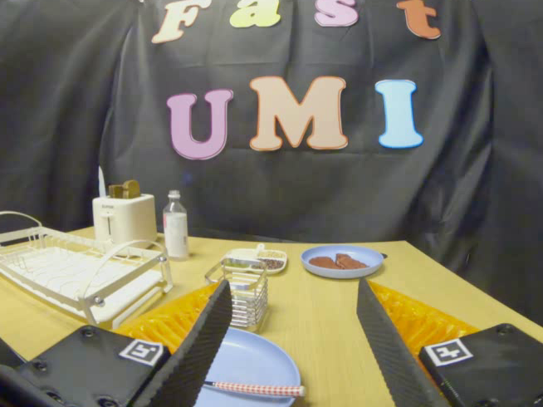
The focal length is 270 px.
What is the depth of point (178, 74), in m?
1.013
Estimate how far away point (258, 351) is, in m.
0.282
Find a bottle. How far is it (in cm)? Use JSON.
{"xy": [175, 216], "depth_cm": 62.6}
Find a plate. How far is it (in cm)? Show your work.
Position in the image: (363, 253)
Endpoints: (301, 261), (382, 261)
Apparent span = 382 - 301 = 81 px
True span: about 20.7 cm
Depth = focal length * true span / apparent span = 270 * 20.7 / 81 = 69.0 cm
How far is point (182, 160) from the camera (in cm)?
102.4
